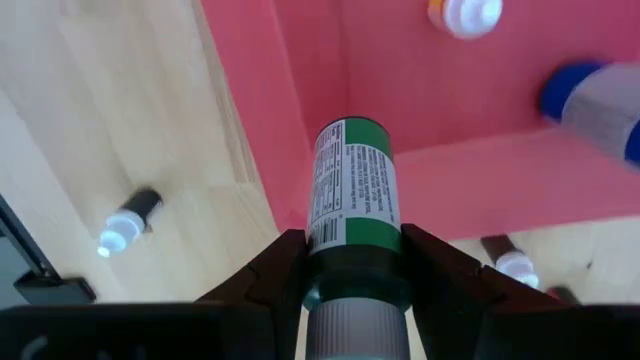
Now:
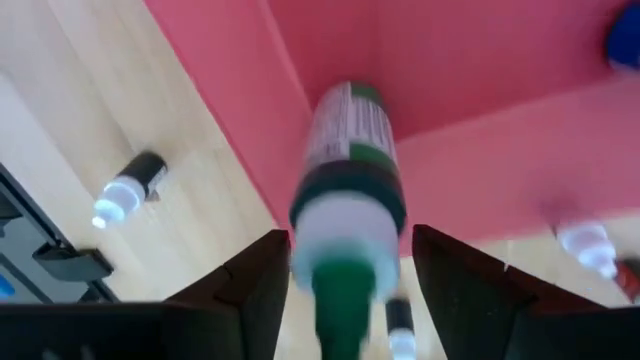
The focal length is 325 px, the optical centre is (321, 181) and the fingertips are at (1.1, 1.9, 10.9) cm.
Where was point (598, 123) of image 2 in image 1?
[535, 162]
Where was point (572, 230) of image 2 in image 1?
[509, 261]
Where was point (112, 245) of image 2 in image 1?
[98, 274]
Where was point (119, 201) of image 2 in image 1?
[122, 232]
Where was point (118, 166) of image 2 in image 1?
[119, 201]
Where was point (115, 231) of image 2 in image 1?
[105, 261]
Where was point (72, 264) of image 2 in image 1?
[55, 292]
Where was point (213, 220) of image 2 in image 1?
[201, 251]
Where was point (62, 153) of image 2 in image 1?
[63, 186]
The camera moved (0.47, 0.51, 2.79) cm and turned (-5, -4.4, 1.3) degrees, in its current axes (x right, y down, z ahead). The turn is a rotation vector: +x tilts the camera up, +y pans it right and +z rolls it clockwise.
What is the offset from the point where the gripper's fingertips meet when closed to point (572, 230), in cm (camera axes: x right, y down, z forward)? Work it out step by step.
Match in image 1: (509, 261)
Lens distortion: small
With the camera's turn undone = (509, 261) rotated by (5, 4.4, -1.3) degrees = (542, 230)
Shift in x = 542 - 572 = -30 px
Pixels from centre = 542 - 321 = 221 px
Depth = (focal length * move right - pixels from centre * move ahead) / shift = (325 * 0.47 - 221 * 2.79) / (-30) = (152.75 - 616.59) / (-30) = -463.84 / (-30) = 15.5 cm
Right of the camera = (x - centre x) * depth / focal length = (572 - 321) * 15.5 / 325 = 12.0 cm
Down from the camera = (y - centre y) * depth / focal length = (230 - 181) * 15.5 / 325 = 2.3 cm
From the fingertips = (right, down, depth) - fingertips = (12.0, 2.3, 15.5) - (1.1, 1.9, 10.9) = (10.9, 0.4, 4.6) cm
Between the fingers? no
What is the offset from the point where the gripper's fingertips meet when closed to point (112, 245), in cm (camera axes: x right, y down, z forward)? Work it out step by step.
Match in image 1: (98, 274)
Lens distortion: small
With the camera's turn undone = (98, 274) rotated by (5, 4.4, -1.3) degrees = (139, 245)
Shift in x = 139 - 112 = 27 px
Pixels from centre = 139 - 321 = -182 px
Depth = (focal length * move right - pixels from centre * move ahead) / shift = (325 * 0.47 - (-182) * 2.79) / 27 = (152.75 - (-507.78)) / 27 = 660.53 / 27 = 24.5 cm
Right of the camera ~ -15.9 cm
Down from the camera ~ 4.9 cm
From the fingertips = (right, down, depth) - fingertips = (-15.9, 4.9, 24.5) - (1.1, 1.9, 10.9) = (-17.0, 3.0, 13.6) cm
Between the fingers? no
